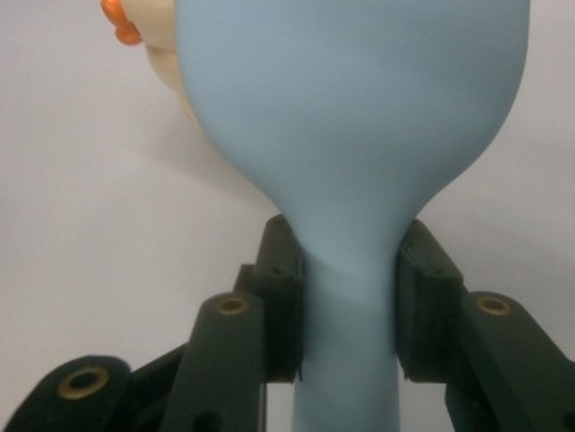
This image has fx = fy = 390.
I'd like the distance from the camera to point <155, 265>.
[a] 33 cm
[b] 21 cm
[b] 21 cm
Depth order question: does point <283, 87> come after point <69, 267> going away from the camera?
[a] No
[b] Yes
[a] No
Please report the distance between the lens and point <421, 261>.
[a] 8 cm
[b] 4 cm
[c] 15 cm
[a] 8 cm
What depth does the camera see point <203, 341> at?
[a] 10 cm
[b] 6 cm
[b] 6 cm
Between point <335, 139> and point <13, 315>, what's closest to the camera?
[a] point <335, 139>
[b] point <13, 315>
[a] point <335, 139>
